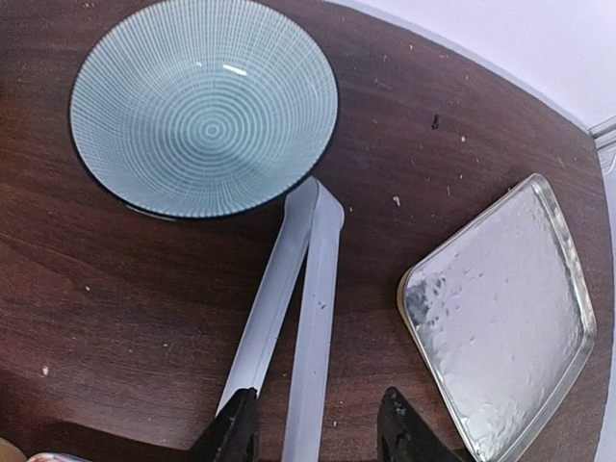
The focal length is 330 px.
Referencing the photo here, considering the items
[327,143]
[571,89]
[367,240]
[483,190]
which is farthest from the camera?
[571,89]

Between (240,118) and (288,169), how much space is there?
0.181 ft

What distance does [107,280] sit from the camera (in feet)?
0.46

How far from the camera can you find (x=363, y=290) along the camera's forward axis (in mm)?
178

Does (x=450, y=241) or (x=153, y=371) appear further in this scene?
(x=450, y=241)

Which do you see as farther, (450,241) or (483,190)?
(483,190)

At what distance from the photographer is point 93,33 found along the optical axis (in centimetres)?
16.2

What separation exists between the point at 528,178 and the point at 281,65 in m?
0.21

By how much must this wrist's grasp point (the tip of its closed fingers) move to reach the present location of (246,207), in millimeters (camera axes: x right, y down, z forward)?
(-24, -62, 18)

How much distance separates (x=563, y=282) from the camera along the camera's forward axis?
231 millimetres

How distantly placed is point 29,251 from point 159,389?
102 millimetres

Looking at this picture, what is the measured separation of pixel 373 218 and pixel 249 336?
0.10 metres

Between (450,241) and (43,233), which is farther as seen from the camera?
(450,241)

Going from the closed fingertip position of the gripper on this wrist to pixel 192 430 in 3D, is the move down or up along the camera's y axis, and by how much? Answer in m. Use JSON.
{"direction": "down", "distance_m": 0.048}

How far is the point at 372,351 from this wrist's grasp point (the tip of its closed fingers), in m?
0.09

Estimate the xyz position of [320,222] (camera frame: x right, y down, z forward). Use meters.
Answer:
(0.004, -0.003, 0.167)

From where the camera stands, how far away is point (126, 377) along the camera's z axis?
0.437 feet

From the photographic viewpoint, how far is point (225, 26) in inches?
5.30

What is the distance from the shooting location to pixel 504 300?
20.4 centimetres

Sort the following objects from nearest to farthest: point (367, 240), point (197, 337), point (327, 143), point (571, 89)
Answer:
point (327, 143), point (197, 337), point (367, 240), point (571, 89)

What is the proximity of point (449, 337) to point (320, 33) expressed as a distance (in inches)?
8.96

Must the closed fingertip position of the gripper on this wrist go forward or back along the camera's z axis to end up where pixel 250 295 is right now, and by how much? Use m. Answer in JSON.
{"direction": "forward", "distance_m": 0.069}

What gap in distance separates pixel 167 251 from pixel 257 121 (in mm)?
80

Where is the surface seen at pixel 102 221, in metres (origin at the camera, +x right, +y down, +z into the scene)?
(-0.109, -0.004, 0.145)

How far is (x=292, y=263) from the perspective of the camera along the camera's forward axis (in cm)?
16.4

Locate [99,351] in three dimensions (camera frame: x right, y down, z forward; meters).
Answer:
(-0.107, 0.062, 0.132)

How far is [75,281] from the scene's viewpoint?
13.5cm
